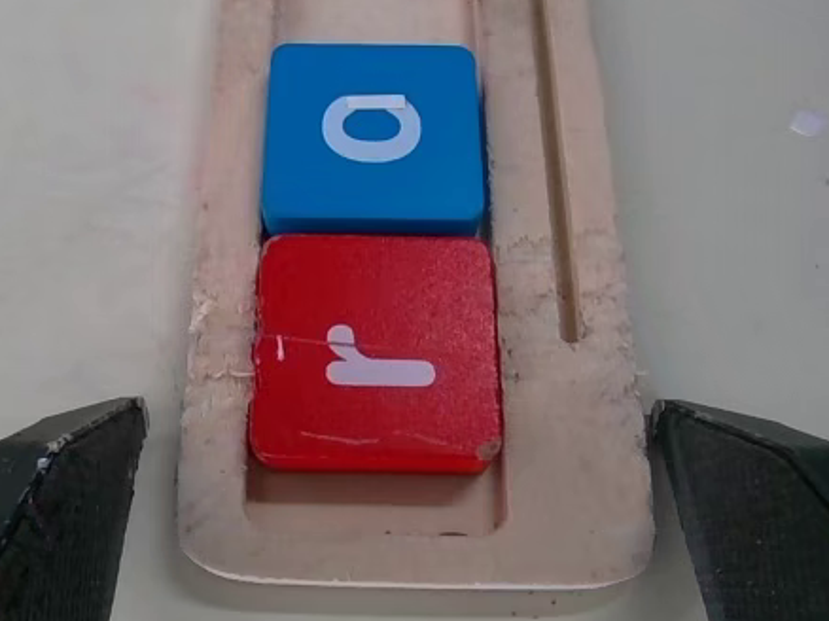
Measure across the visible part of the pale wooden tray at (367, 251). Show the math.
Physical size: about 6.0 cm
Endpoints: (197, 251), (621, 251)
Apparent size = 621 - 197 = 424 px
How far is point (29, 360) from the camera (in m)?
0.11
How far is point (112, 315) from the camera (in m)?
0.11
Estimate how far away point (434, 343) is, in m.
0.10
